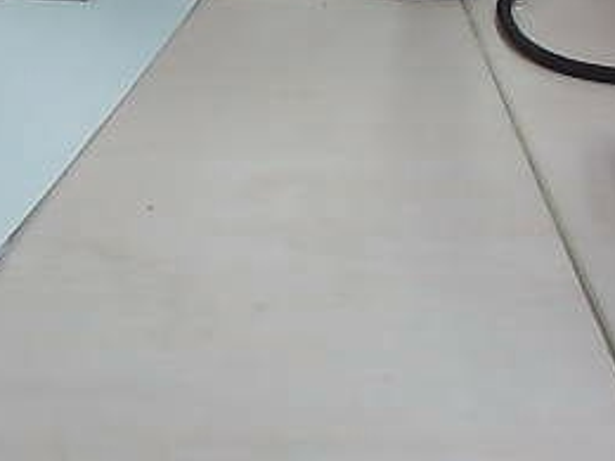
Distance (point [457, 228], point [41, 381]) (inches): 6.2
range to point [604, 289] (inches): 14.2
more distant of point [268, 346] / point [86, 216]: point [86, 216]
d(point [604, 289], point [526, 452]) (inches): 3.2
closer to camera (point [457, 228] vs point [41, 381]): point [41, 381]
